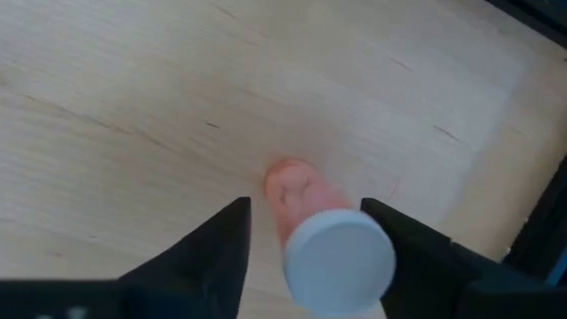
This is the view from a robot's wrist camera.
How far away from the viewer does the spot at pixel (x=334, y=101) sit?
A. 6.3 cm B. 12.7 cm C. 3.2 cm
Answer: B. 12.7 cm
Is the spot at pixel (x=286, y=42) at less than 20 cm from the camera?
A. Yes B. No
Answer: A. Yes
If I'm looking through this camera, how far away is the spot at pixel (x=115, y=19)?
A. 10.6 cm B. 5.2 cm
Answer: A. 10.6 cm
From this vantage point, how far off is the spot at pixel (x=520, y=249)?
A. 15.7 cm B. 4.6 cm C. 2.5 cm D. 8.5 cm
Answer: A. 15.7 cm
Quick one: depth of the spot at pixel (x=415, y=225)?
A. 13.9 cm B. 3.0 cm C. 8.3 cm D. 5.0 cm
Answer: C. 8.3 cm
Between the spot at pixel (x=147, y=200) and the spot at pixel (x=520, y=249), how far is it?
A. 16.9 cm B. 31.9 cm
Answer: A. 16.9 cm
